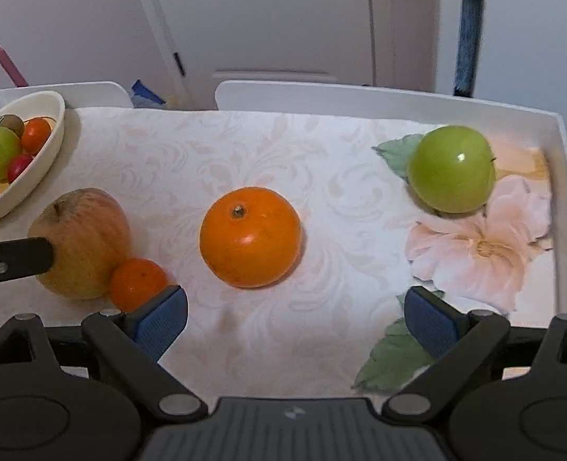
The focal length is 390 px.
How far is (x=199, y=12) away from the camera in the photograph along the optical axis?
1167mm

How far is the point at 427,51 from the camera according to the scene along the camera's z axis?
1.039 meters

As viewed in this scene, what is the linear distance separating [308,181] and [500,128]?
14.2cm

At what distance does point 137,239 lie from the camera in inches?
10.38

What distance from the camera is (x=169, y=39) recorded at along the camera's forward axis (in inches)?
51.23

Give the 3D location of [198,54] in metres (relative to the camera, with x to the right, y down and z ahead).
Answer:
(-0.324, -0.650, 1.335)

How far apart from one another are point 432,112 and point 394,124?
0.030 meters

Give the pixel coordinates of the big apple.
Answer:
[84,238]

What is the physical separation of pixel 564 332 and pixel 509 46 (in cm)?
27.5

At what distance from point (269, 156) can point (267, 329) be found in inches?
5.25

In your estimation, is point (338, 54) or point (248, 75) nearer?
point (338, 54)

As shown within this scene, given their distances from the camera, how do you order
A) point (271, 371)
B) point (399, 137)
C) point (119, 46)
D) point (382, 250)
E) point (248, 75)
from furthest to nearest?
point (248, 75) → point (119, 46) → point (399, 137) → point (382, 250) → point (271, 371)

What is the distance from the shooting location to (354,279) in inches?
8.59

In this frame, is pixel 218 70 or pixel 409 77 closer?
pixel 409 77

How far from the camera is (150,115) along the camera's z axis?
1.127 ft

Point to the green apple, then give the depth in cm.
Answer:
[452,167], 19.9 cm

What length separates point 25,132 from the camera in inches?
12.79

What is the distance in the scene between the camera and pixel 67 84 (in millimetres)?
357

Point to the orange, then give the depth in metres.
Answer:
(250,236), 0.200 metres

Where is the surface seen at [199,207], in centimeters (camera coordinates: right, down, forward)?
(-5.9, -1.6, 27.0)
